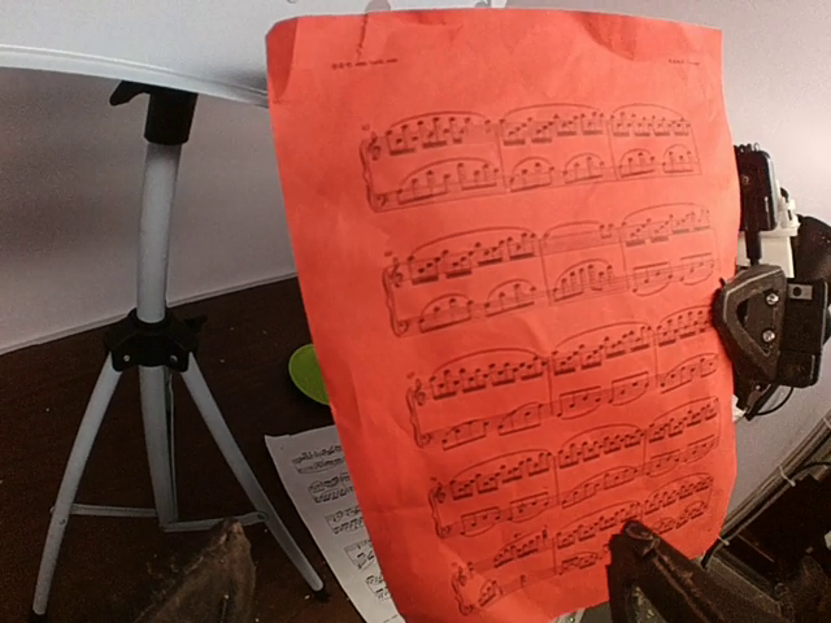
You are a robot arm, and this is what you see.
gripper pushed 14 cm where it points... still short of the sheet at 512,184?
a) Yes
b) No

b)

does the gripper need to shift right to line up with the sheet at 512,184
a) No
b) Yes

b)

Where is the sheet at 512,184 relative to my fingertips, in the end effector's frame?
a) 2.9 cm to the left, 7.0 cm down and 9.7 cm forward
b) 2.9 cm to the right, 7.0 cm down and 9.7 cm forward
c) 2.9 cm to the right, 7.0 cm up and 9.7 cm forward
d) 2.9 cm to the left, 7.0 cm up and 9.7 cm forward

c)

